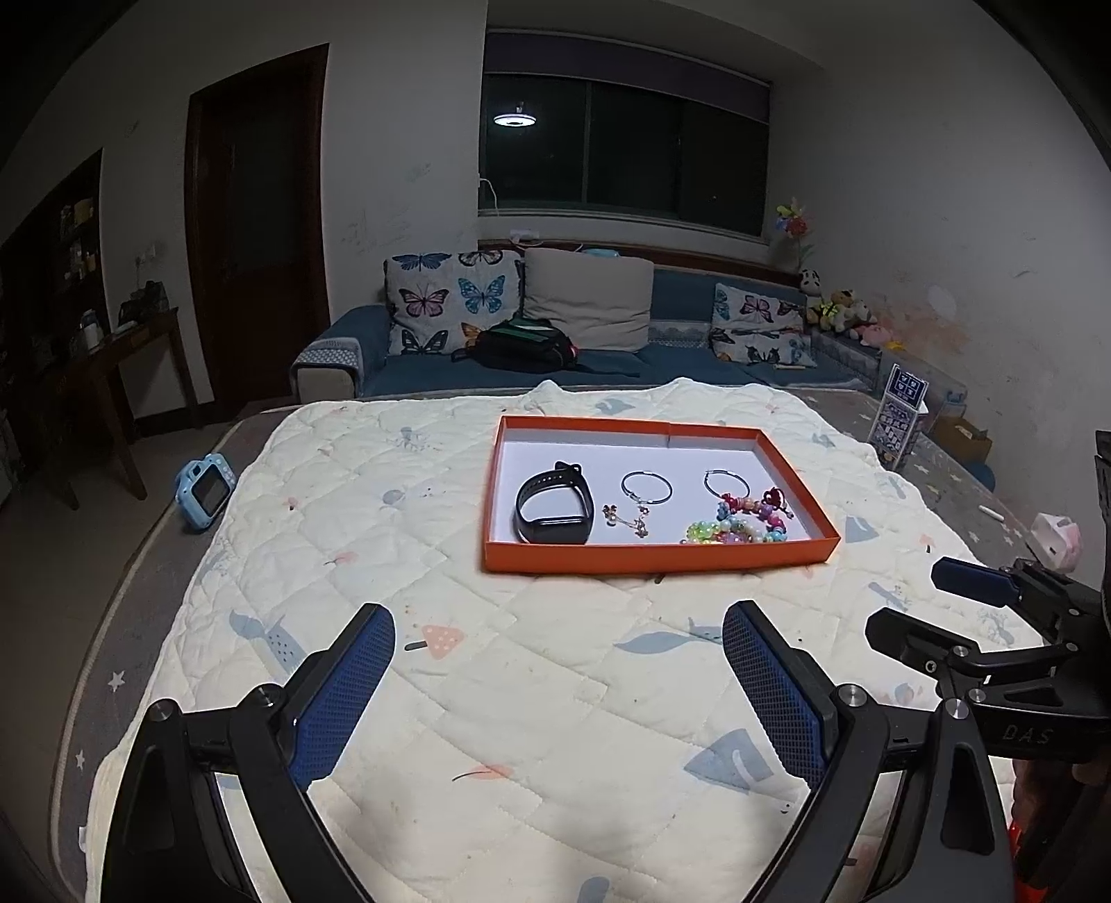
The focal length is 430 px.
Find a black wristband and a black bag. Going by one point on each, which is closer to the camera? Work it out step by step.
Black wristband: at (561, 531), depth ~ 32.1 cm
Black bag: at (519, 343), depth ~ 154.8 cm
Depths: 32.1 < 154.8
Answer: black wristband
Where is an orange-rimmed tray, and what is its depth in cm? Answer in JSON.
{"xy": [530, 443], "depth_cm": 45.3}
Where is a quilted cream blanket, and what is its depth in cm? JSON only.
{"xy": [553, 738], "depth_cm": 20.5}
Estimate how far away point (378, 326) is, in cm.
156.4
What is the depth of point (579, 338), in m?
1.827
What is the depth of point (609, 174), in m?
2.238
